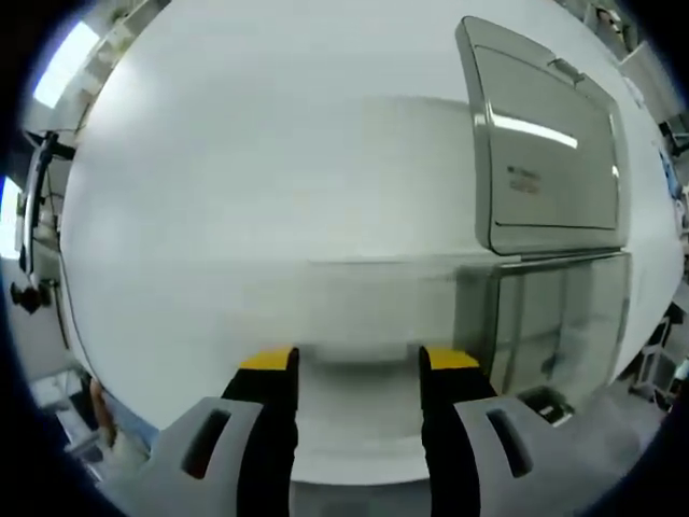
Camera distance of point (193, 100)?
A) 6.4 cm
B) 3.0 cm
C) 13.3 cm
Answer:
C)
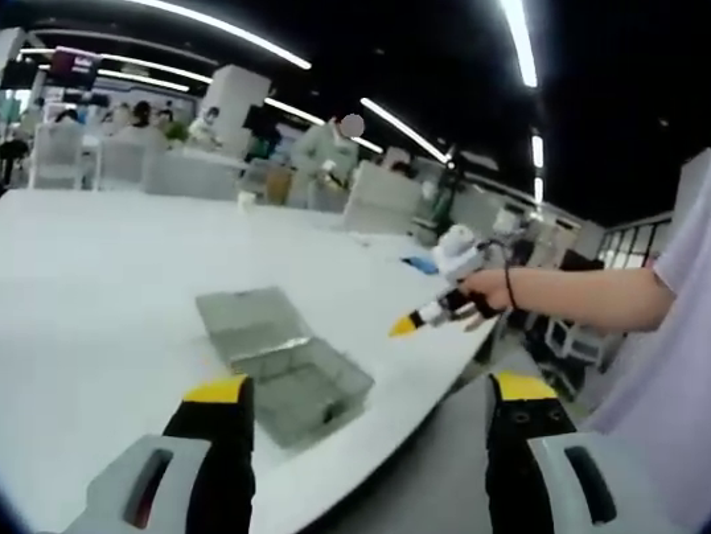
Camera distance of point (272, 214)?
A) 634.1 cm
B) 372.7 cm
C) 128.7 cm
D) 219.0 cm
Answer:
C)
